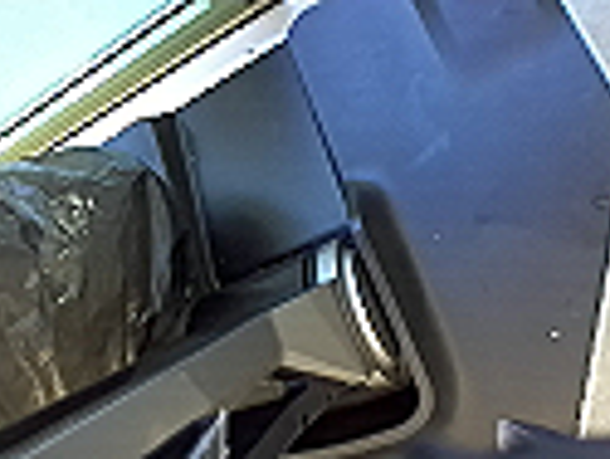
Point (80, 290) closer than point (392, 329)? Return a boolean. True
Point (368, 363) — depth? Approx. 332 millimetres
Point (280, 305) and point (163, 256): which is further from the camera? Point (163, 256)
